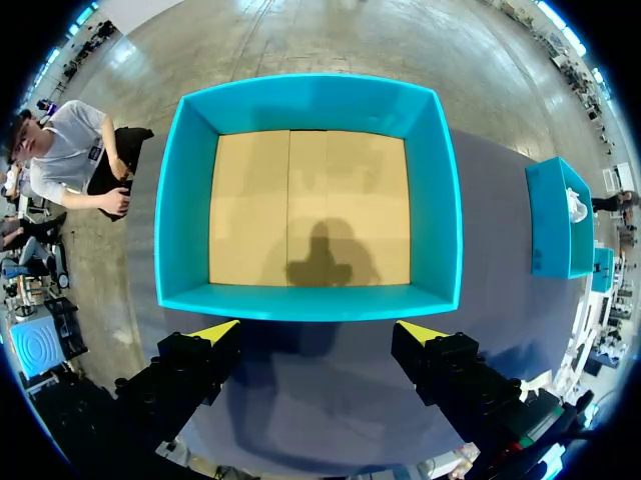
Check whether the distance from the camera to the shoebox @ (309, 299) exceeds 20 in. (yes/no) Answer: no
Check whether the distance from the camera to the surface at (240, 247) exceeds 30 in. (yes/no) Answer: no
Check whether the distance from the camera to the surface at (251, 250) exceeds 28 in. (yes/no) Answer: no
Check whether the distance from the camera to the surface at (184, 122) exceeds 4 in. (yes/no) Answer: yes
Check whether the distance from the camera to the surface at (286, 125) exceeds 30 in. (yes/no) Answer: no
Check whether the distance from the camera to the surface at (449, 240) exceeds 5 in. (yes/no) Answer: yes
